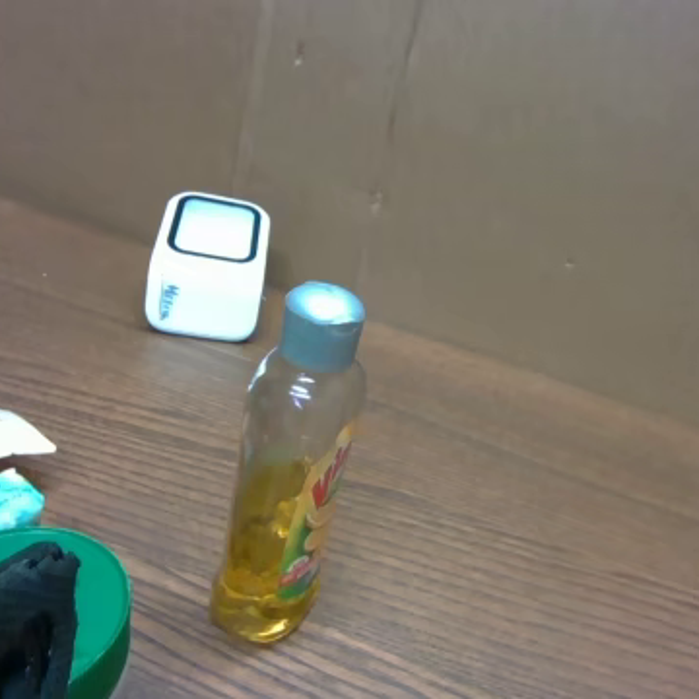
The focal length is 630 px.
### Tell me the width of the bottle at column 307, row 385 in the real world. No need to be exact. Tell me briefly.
Probably around 4 cm.

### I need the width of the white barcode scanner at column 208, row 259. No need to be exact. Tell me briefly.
Approximately 9 cm.

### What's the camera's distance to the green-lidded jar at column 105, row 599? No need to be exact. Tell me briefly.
About 19 cm from the camera.

